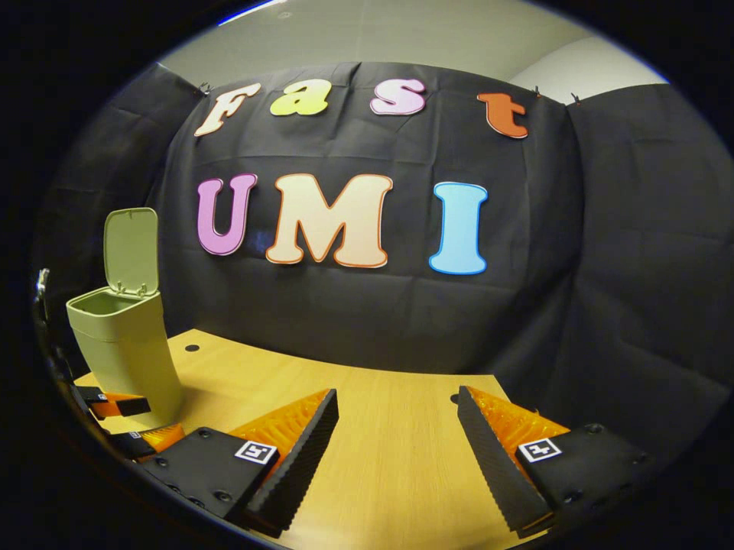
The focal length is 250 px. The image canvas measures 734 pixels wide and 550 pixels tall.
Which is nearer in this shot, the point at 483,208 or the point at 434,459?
the point at 434,459

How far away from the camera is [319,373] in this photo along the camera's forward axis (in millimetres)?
608

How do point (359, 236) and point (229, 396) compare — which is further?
point (359, 236)

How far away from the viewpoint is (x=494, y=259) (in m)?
0.613

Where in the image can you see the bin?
[125,359]

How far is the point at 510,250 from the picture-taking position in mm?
605

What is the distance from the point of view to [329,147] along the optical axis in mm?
665

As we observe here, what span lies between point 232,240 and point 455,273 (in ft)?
2.252

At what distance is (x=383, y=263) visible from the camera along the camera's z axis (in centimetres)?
65.0

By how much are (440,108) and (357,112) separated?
0.289 meters

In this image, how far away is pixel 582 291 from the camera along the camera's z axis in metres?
0.549

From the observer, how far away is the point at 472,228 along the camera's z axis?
0.617 meters

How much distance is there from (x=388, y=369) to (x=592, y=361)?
0.655 m

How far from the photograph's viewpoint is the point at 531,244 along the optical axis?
59.2 cm

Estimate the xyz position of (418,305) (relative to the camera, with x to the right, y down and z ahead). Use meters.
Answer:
(0.139, 0.093, 0.644)

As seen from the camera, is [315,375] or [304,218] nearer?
[315,375]

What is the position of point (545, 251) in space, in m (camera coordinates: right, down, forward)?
(0.536, -0.086, 0.589)

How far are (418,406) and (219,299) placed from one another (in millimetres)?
710
